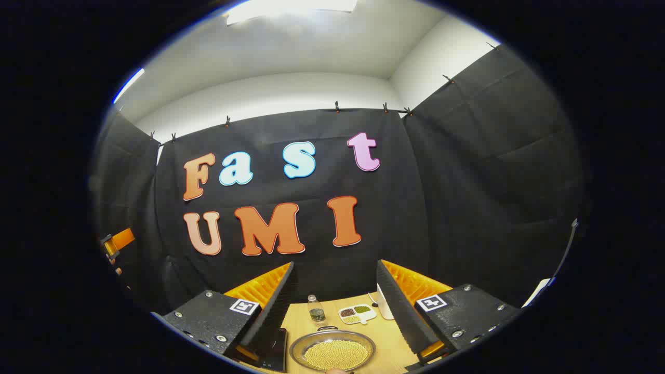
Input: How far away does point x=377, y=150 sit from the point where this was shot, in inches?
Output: The camera is 37.5 in from point x=377, y=150.
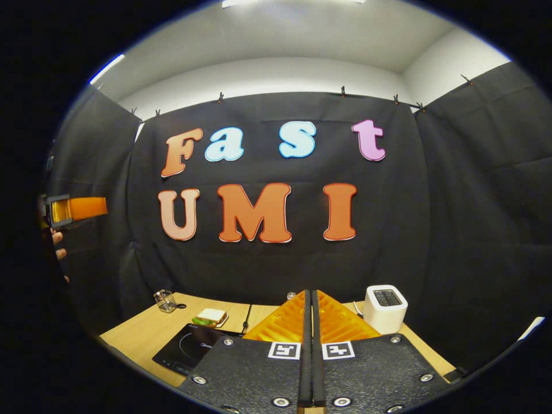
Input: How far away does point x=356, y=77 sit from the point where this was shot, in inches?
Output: The camera is 38.5 in from point x=356, y=77.
